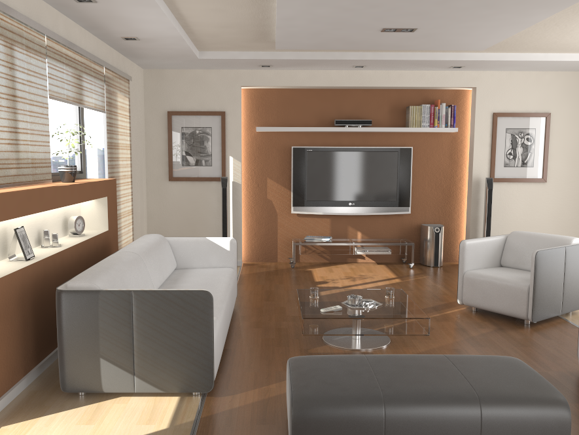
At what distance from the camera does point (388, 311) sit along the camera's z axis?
13.9ft

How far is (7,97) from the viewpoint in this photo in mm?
3520

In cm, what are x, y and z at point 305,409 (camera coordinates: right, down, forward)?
(7, 86, 259)

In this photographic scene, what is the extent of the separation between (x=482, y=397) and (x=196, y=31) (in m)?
4.26

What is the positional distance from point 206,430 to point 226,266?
257 centimetres

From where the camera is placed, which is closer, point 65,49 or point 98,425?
point 98,425

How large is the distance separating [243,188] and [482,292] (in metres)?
3.63

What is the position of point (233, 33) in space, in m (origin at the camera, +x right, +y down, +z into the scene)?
(-0.54, -1.77, 5.62)

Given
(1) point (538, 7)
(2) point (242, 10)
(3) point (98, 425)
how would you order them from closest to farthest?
(3) point (98, 425) → (1) point (538, 7) → (2) point (242, 10)

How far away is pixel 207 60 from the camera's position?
668cm

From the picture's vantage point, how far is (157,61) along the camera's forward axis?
678cm

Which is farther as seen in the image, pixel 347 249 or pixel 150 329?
pixel 347 249

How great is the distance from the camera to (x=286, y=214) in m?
7.82

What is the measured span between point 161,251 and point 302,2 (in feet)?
7.65

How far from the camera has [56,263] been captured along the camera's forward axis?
161 inches

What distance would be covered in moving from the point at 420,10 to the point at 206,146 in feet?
12.2

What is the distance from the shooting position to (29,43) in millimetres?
3851

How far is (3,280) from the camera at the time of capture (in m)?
3.28

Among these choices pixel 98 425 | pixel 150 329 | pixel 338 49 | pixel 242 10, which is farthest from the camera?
pixel 338 49

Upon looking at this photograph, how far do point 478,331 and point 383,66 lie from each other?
3628mm

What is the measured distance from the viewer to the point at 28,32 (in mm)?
3834

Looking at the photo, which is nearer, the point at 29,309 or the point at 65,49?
the point at 29,309

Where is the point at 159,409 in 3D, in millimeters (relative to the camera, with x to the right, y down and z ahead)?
(-731, 1081, 3239)
